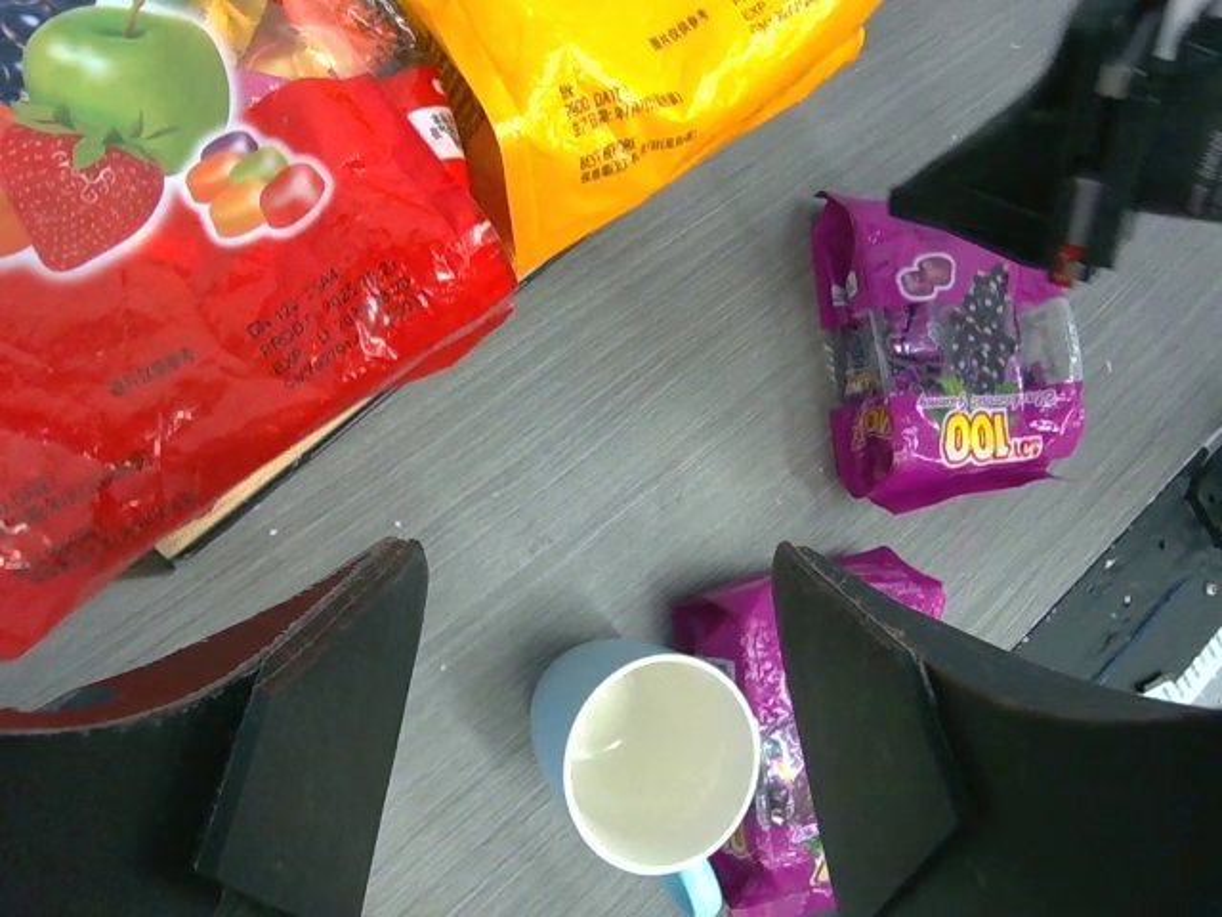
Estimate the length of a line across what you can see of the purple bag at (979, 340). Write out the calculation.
Real size ≈ 13.3 cm
Edge pixels: (835, 356), (1076, 330)
Size in the image = √((1076 − 835)² + (356 − 330)²) = 242 px
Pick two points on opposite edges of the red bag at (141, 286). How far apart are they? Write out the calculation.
Real size ≈ 7.4 cm
Edge pixels: (36, 130), (260, 463)
Size in the image = √((260 − 36)² + (463 − 130)²) = 401 px
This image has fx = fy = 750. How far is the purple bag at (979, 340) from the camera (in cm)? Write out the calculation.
Distance = focal length × real size ÷ size in the image = 750 × 13.3 ÷ 242 = 41.2 cm
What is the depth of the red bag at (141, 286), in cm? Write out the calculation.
Distance = focal length × real size ÷ size in the image = 750 × 7.4 ÷ 401 = 13.8 cm
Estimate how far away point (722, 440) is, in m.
0.422
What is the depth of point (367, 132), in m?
0.153
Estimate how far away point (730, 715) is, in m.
0.308
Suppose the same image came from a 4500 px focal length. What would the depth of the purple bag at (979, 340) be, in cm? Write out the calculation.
Distance = focal length × real size ÷ size in the image = 4500 × 13.3 ÷ 242 = 247.3 cm
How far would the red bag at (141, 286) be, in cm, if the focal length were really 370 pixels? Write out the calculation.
Distance = focal length × real size ÷ size in the image = 370 × 7.4 ÷ 401 = 6.8 cm
